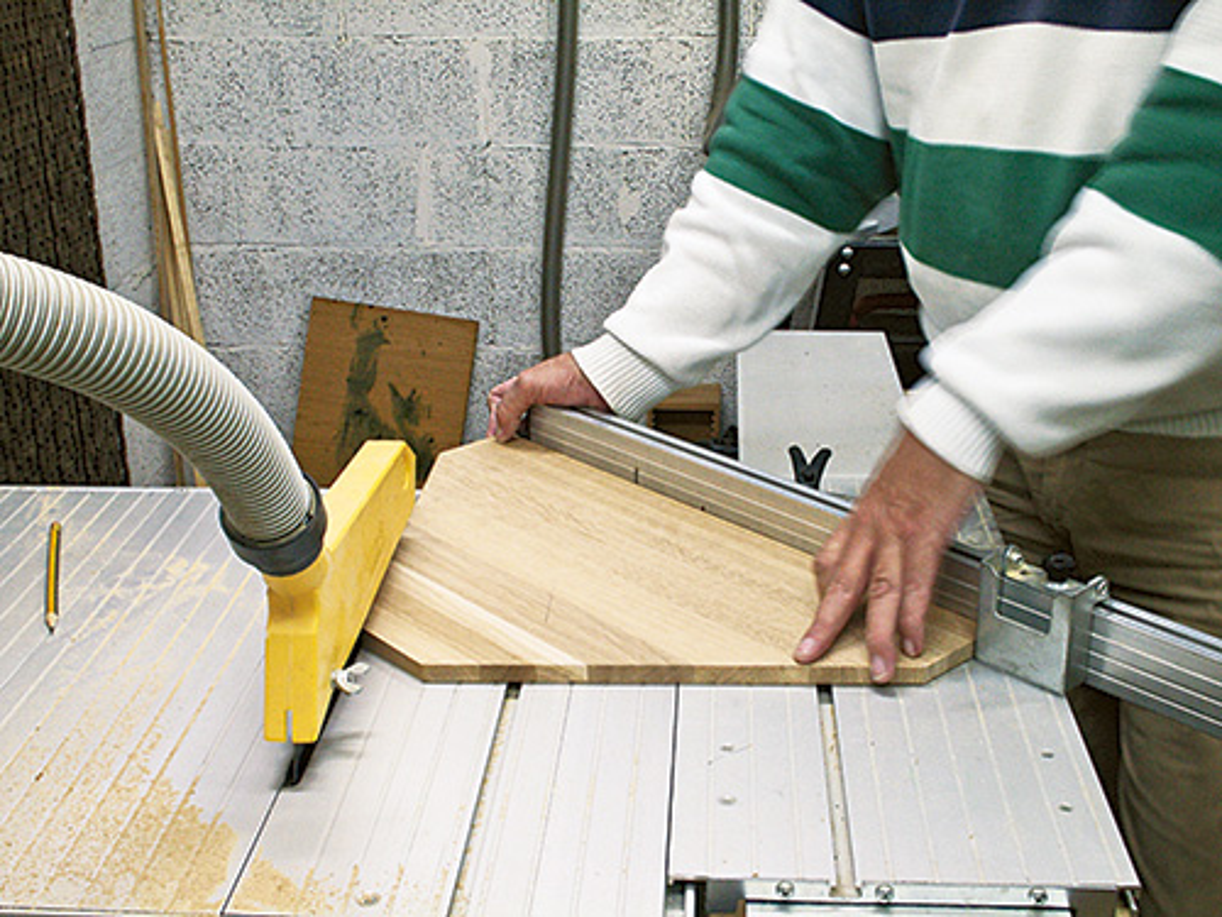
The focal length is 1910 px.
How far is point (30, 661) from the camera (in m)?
1.63
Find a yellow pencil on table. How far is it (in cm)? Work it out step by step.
Pixel: (52, 578)
Opposite edges: (52, 632), (54, 524)
Span in the image = sqrt((54 - 52)^2 + (632 - 524)^2) = 108 px
Real span ≈ 9.8 cm
Depth = focal length * real span / span in the image = 1910 * 9.8 / 108 = 173.3 cm
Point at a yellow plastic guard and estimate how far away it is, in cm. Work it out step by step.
Pixel: (333, 590)
Opposite edges: (272, 739), (394, 443)
Span in the image = sqrt((394 - 272)^2 + (739 - 443)^2) = 320 px
Real span ≈ 26.1 cm
Depth = focal length * real span / span in the image = 1910 * 26.1 / 320 = 155.8 cm
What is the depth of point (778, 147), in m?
1.93
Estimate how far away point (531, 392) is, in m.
1.98
